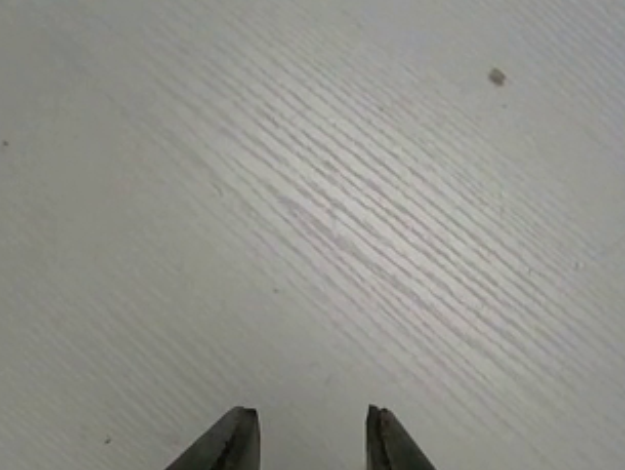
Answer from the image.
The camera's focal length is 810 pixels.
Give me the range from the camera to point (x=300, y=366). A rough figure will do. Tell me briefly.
Roughly 295 millimetres.
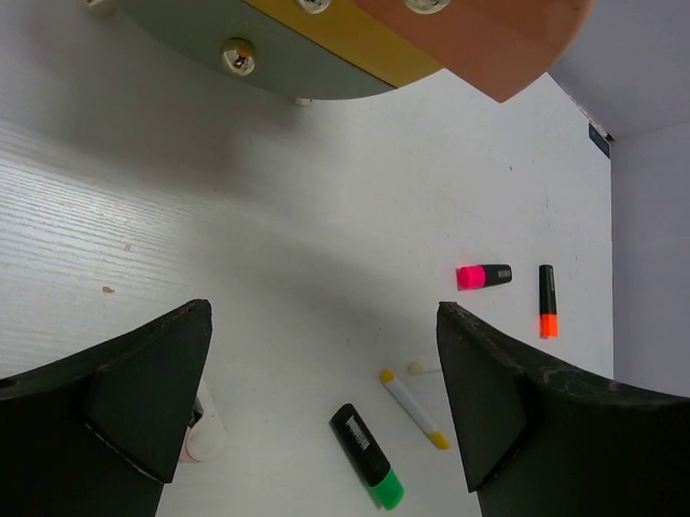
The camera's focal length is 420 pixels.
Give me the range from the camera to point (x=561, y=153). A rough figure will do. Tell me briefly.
Roughly 707 millimetres.
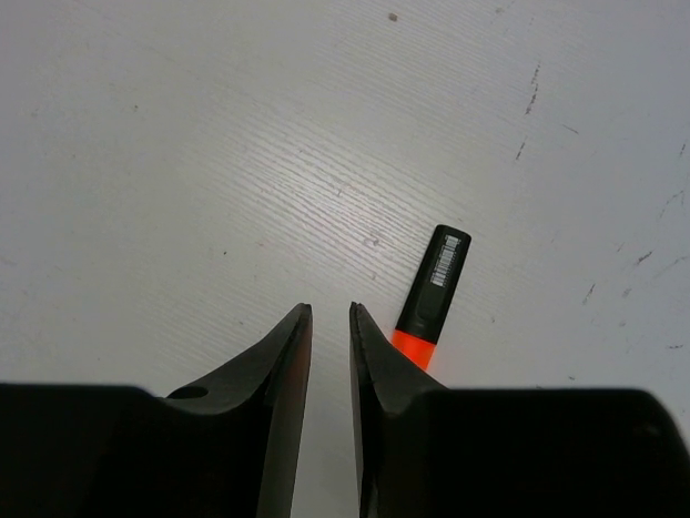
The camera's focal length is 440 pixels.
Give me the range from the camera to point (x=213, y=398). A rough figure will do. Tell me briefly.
Roughly 72 millimetres.
